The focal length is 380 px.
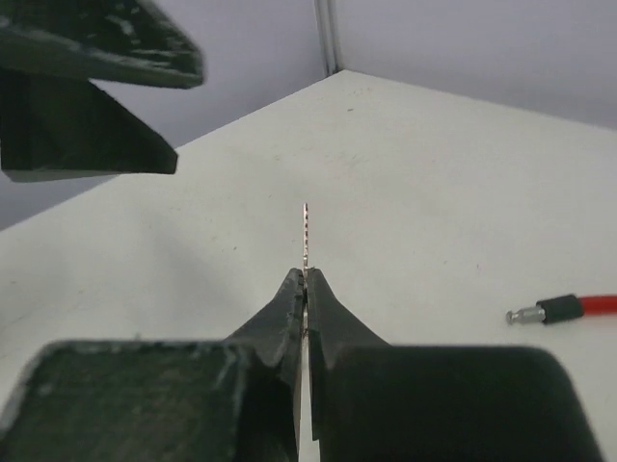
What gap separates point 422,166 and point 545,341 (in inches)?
9.73

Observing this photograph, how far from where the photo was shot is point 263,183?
482mm

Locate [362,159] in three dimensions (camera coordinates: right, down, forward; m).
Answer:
(0.069, -0.097, 0.488)

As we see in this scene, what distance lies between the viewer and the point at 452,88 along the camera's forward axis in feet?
2.001

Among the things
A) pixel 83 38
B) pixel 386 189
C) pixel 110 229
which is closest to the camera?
pixel 83 38

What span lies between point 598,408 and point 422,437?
0.904ft

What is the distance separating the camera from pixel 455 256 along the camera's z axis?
1.111 ft

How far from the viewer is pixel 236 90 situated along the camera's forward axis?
0.699 metres

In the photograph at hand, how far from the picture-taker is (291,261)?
36.9 cm

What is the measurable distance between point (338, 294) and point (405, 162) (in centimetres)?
22.1

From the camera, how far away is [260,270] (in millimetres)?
365

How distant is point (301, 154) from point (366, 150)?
9.0cm

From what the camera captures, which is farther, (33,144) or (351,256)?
(351,256)

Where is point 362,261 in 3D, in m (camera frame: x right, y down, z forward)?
(0.049, 0.026, 0.353)

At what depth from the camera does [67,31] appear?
0.099m

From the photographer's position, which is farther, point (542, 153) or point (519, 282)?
point (542, 153)

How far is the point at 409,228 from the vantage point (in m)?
0.376
